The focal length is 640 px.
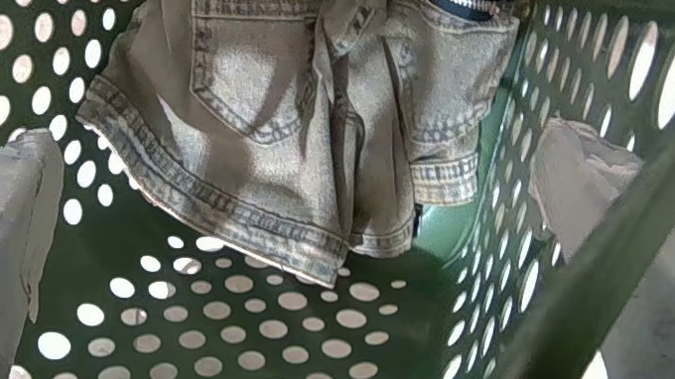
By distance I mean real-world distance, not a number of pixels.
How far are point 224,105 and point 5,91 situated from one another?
13.3cm

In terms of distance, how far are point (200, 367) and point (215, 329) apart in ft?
0.110

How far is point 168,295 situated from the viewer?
1.272 ft

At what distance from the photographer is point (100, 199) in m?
0.384

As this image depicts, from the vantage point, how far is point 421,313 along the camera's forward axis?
1.382 ft

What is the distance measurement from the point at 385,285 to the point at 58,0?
272 millimetres

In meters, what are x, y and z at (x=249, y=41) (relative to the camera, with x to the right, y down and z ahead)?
(-0.052, -0.086, 0.366)

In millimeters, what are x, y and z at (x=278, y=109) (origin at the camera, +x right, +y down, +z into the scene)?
(-37, -48, 383)

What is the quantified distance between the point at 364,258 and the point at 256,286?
0.089 m

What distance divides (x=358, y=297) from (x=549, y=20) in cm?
20.5

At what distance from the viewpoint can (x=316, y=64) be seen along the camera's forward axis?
0.384 metres

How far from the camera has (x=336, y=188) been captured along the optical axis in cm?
40.9

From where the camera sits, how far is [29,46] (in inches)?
11.30

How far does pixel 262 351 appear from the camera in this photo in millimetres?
364

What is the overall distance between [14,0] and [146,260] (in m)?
0.187

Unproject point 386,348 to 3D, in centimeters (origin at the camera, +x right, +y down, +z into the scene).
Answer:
(2.7, 9.3, 38.7)

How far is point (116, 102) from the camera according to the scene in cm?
36.1

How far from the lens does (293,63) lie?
1.229 ft
